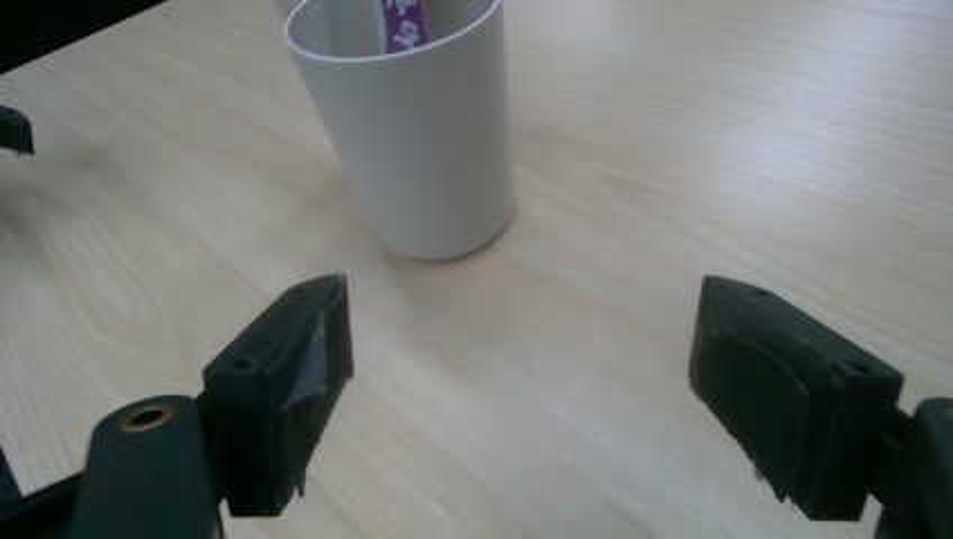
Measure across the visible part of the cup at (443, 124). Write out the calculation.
Real size ≈ 6.6 cm
Endpoints: (327, 132), (507, 121)
Size in the image = √((507 - 327)² + (132 - 121)²) = 180 px
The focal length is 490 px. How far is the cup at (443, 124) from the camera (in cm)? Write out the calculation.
Distance = focal length × real size / size in the image = 490 × 6.6 / 180 = 18.0 cm
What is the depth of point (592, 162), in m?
0.249
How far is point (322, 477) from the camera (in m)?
0.168
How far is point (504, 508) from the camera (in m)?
0.153
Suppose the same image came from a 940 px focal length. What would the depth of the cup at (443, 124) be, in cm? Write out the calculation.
Distance = focal length × real size / size in the image = 940 × 6.6 / 180 = 34.5 cm
